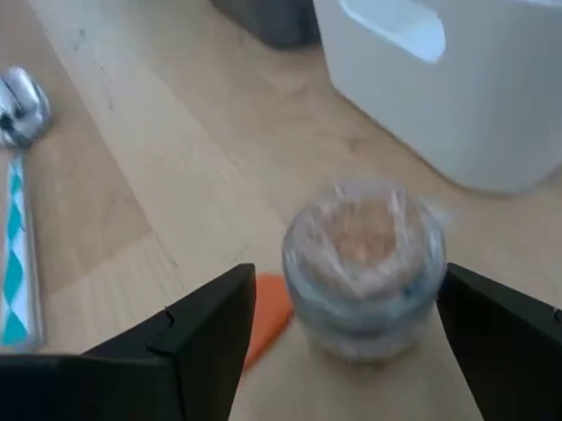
Looking through the camera, the white bin is about 4.1 in away.
A gripper closing on the small spice jar needs an opening of about 1.5 in.
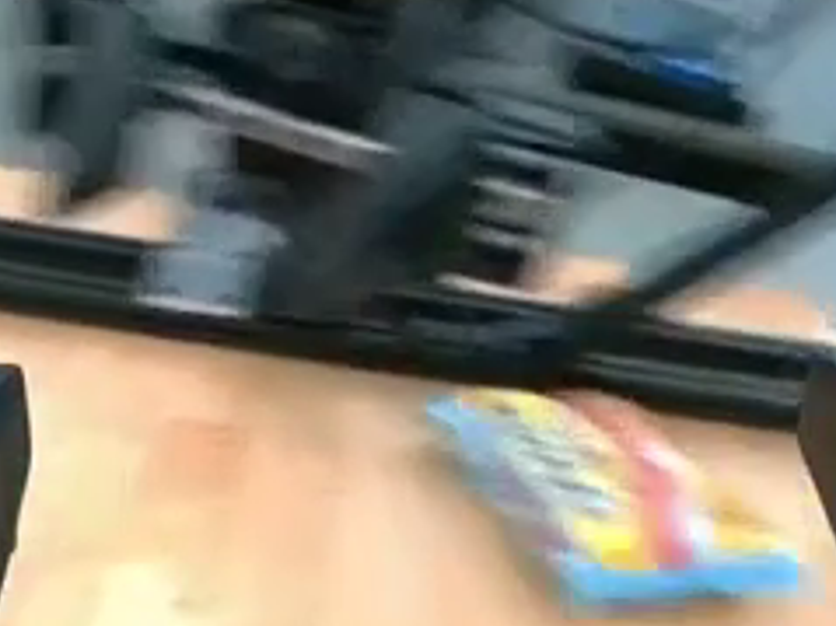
Looking through the camera, the pack is about 19.0 in away.
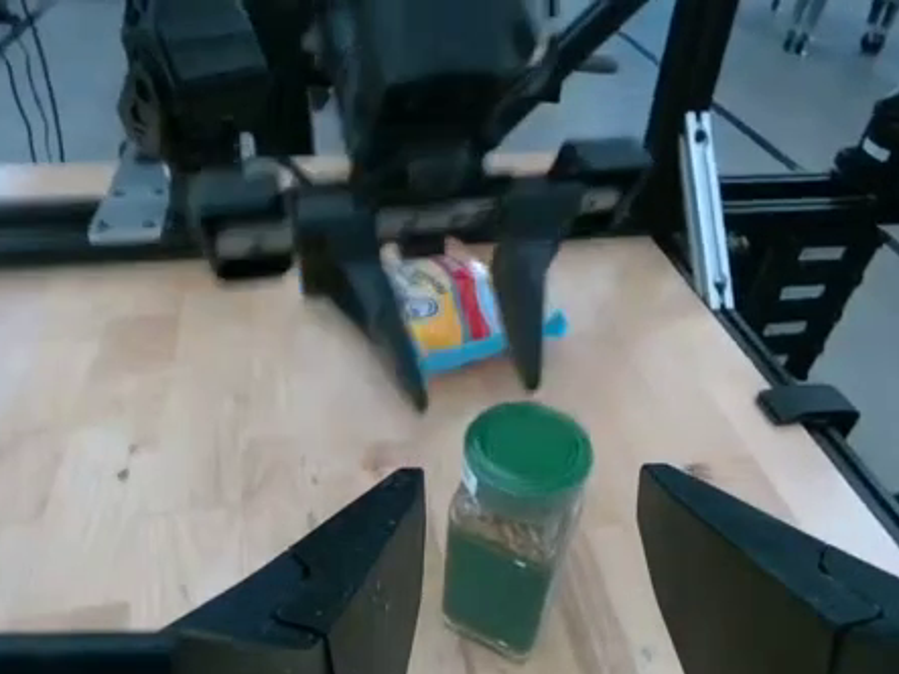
Looking through the camera, the jar is about 8.8 in away.
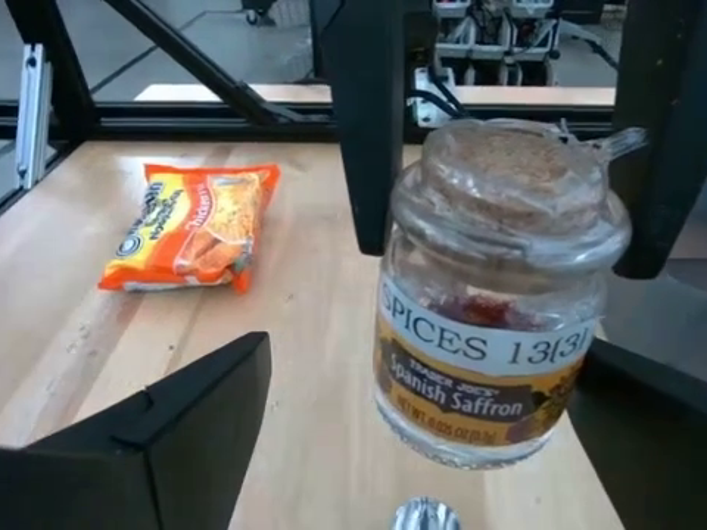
Looking through the camera, the upright saffron jar is about 2.8 in away.
